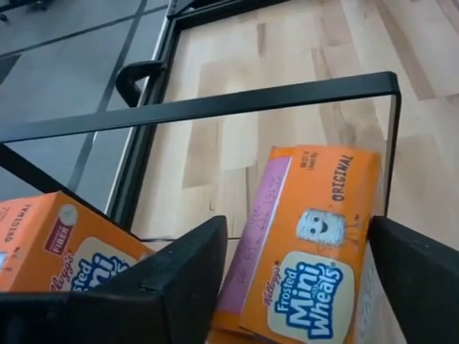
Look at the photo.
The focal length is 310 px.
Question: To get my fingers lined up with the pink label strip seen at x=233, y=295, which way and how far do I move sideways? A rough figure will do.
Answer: left 2 cm

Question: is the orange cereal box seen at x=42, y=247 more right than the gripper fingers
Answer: no

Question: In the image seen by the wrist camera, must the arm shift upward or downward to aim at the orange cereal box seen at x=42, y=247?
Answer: down

